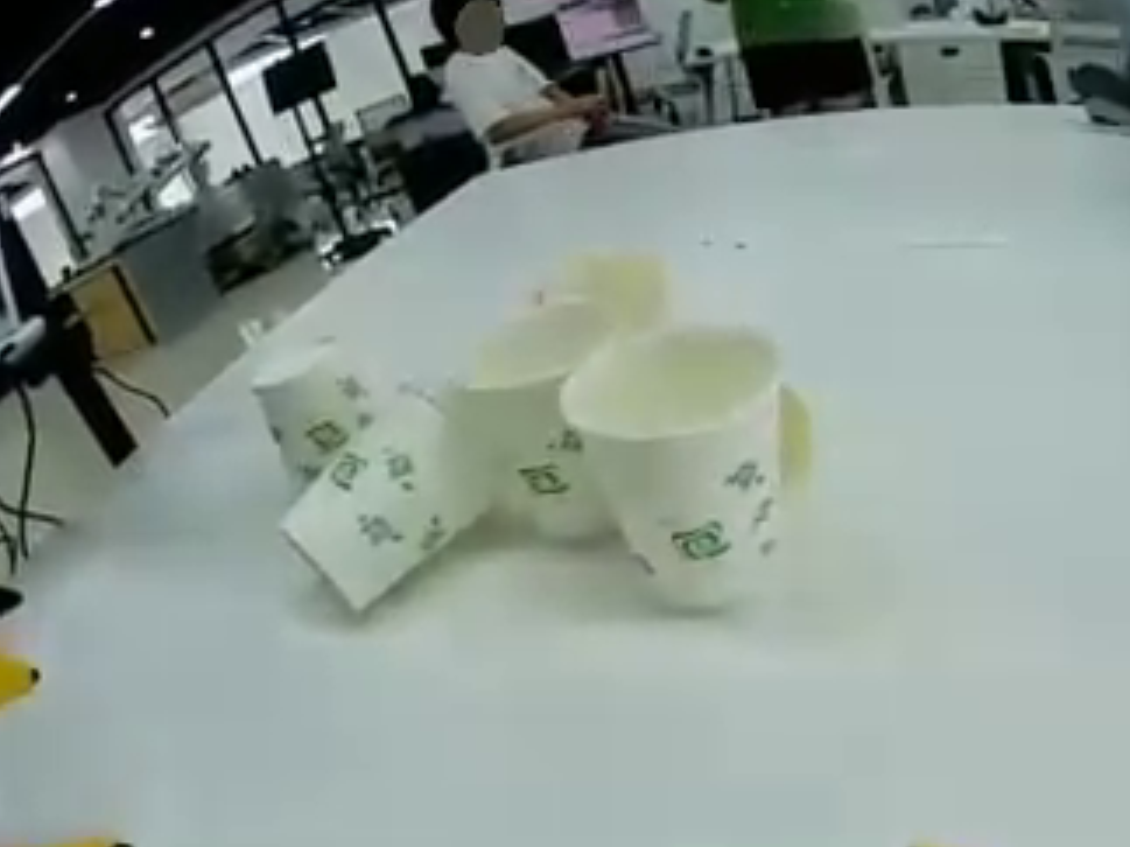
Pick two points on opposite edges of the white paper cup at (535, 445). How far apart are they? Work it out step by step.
Real size ≈ 9.5 cm
Opposite edges: (534, 526), (538, 309)
Apparent size = sqrt((538 - 534)^2 + (526 - 309)^2) = 217 px
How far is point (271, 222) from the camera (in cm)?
461.9
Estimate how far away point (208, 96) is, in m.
4.725
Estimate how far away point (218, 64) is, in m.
4.561
